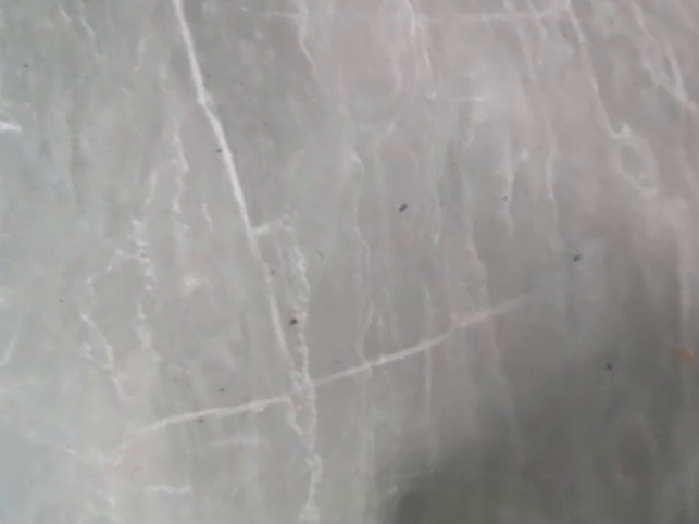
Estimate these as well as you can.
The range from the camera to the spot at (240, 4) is 0.135 metres.
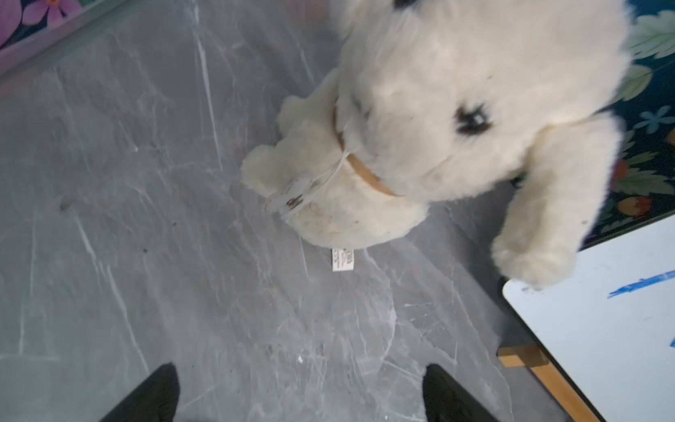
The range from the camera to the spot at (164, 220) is 0.208 metres.
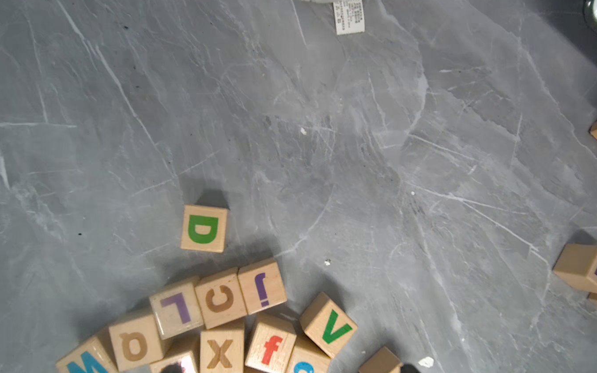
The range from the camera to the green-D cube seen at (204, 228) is 0.201 metres.
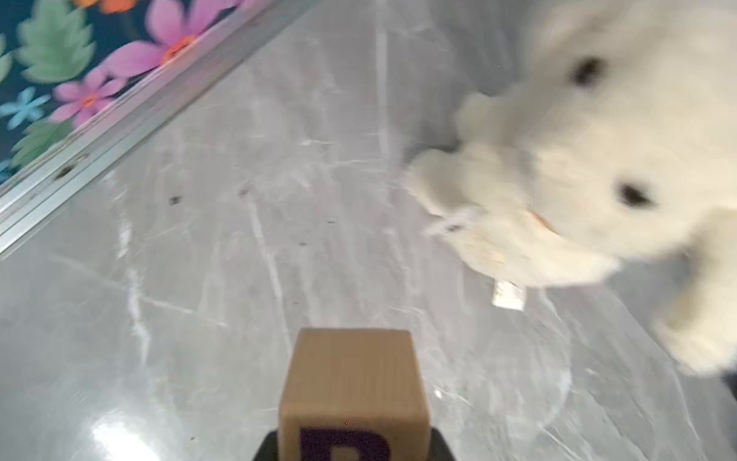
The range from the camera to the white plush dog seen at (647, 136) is 0.155 metres.
